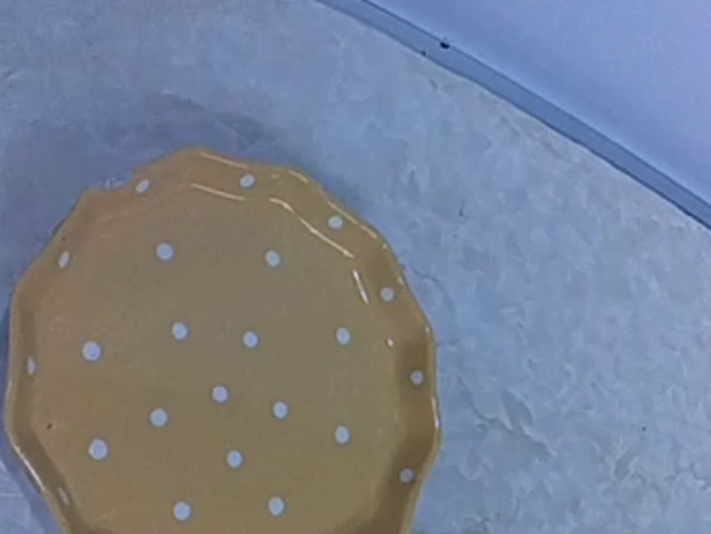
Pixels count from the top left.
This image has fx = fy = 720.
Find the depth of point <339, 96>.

approximately 39.2 cm

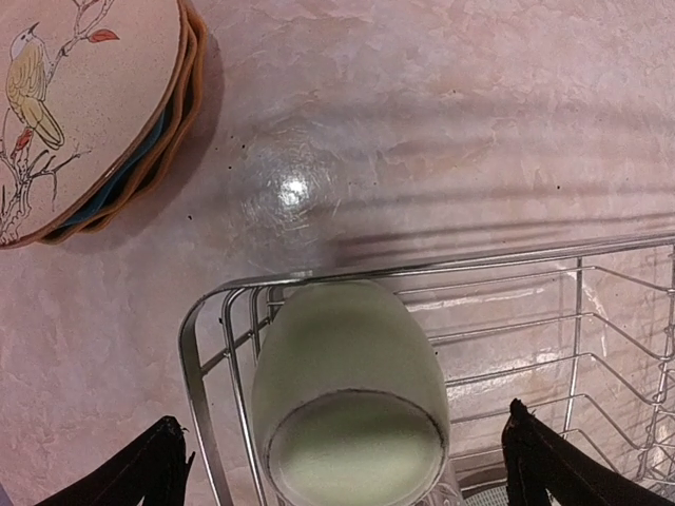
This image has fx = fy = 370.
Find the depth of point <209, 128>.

approximately 21.8 cm

